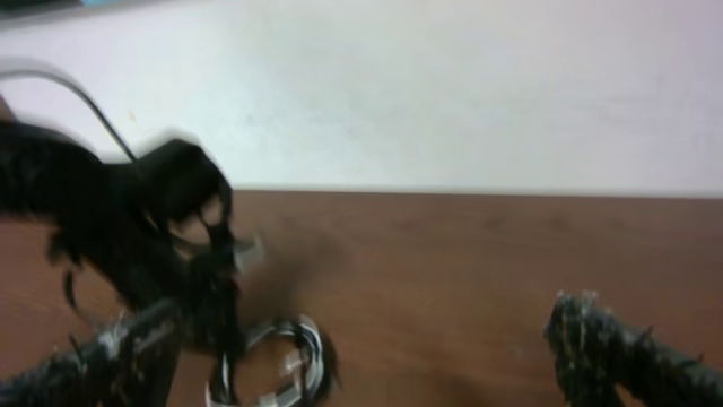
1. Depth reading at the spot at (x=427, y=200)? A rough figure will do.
The camera sees the spot at (x=427, y=200) at a depth of 61 cm.
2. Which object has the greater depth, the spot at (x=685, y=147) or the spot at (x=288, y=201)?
Of the spot at (x=685, y=147) and the spot at (x=288, y=201), the more remote from the camera is the spot at (x=288, y=201).
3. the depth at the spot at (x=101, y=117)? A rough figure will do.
The spot at (x=101, y=117) lies at roughly 77 cm from the camera.
